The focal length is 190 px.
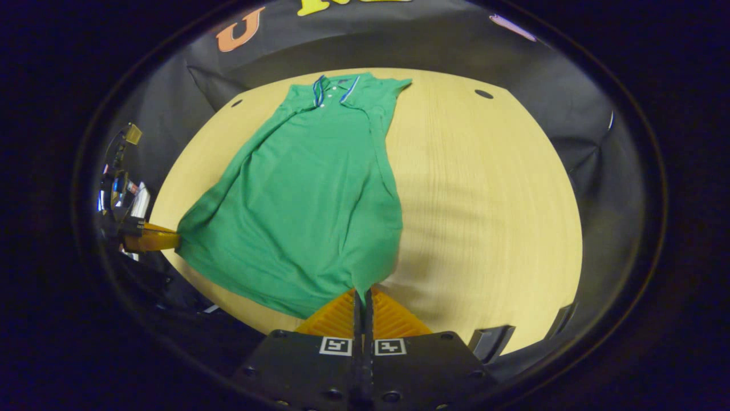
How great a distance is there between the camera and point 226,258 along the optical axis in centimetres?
19.1

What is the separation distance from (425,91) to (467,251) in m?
0.398

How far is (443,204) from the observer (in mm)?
205

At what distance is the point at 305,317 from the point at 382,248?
123 millimetres

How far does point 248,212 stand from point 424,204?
9.18 inches

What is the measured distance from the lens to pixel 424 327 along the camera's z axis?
80 millimetres

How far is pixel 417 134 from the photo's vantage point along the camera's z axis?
0.855 ft

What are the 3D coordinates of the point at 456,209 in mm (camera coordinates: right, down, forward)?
(108, 0, 200)

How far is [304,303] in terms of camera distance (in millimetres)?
165

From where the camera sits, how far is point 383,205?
21.0cm

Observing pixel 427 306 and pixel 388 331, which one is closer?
pixel 388 331

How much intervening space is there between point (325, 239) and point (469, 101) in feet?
1.452

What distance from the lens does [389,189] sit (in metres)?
0.218

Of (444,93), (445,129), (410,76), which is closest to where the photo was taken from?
(445,129)

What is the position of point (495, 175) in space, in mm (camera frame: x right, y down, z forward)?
(189, -57, 214)

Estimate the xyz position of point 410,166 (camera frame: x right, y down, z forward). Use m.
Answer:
(0.060, -0.066, 0.234)

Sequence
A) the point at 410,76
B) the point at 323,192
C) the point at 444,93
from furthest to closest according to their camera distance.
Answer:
the point at 410,76, the point at 444,93, the point at 323,192

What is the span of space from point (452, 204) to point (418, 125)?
0.167m

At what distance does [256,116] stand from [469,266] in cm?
56.8

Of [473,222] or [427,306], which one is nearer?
[427,306]

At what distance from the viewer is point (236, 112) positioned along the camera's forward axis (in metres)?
0.406

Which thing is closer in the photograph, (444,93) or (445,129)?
(445,129)

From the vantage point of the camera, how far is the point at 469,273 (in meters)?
0.166
